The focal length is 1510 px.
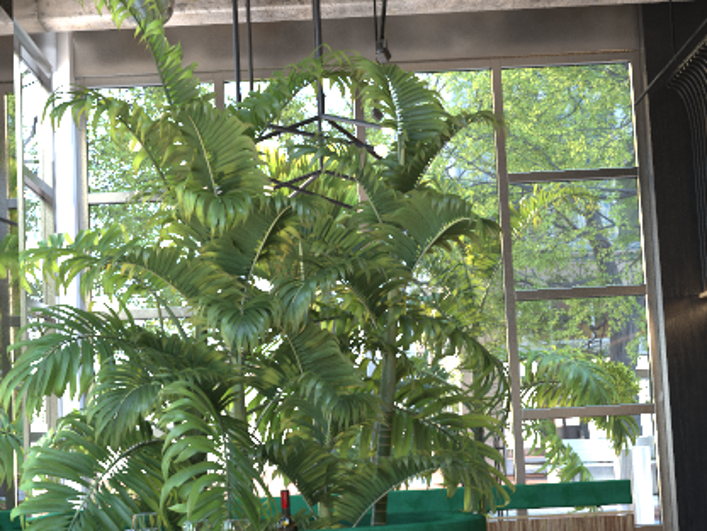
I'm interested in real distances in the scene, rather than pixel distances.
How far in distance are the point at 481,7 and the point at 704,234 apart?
2.11 m

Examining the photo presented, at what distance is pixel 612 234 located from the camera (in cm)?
1045

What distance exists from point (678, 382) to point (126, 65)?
4.35 m

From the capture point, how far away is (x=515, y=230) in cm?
1045

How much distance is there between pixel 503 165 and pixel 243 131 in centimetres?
362

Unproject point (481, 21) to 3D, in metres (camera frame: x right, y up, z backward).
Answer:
(0.89, 1.70, -10.52)

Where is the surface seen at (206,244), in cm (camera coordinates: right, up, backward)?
(-65, 9, -661)

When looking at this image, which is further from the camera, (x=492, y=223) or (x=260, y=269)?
(x=260, y=269)

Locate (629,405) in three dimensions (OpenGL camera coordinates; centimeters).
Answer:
(187, -95, -1025)

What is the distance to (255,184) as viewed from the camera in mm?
6761

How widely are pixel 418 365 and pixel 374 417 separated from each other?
12.9 ft

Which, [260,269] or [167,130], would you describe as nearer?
[167,130]

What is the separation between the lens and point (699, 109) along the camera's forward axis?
33.1 ft

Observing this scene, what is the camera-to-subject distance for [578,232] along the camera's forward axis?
10.4 m

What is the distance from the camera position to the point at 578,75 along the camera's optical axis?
10.6 meters

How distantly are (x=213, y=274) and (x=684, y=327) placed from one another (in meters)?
4.60

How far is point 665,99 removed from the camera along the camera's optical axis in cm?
1032

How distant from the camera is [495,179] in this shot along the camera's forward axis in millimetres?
10484

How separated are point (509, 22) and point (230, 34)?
194 centimetres

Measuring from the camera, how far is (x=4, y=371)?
6.72 meters
